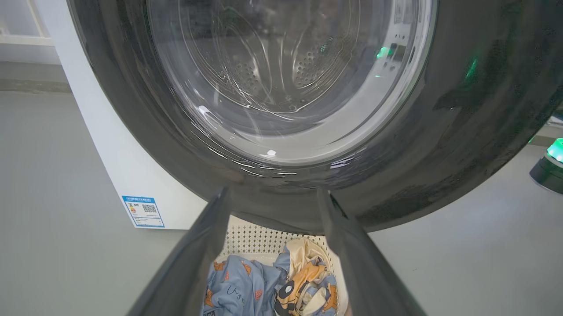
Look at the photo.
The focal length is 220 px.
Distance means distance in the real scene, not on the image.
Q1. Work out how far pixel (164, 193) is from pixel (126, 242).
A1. Straight line: 6.9 inches.

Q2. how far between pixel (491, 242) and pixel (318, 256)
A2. The distance is about 22.8 inches.

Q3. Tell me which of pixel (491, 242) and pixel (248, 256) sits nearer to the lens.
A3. pixel (248, 256)

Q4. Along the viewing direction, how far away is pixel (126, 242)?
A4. Roughly 18.9 inches.

